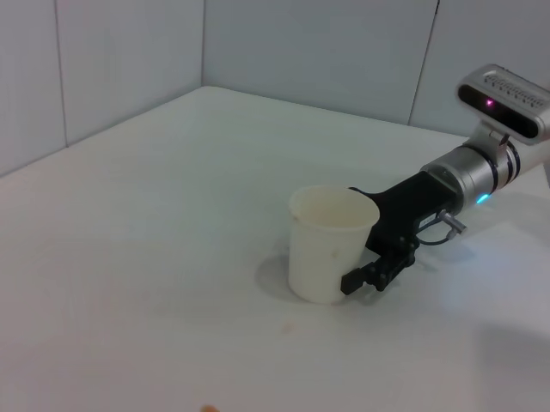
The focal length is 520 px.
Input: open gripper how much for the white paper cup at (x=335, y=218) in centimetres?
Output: About 6.0 cm.
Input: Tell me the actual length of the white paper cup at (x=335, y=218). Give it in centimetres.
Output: About 9.8 cm.
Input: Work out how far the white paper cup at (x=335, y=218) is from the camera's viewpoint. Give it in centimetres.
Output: About 44.4 cm.
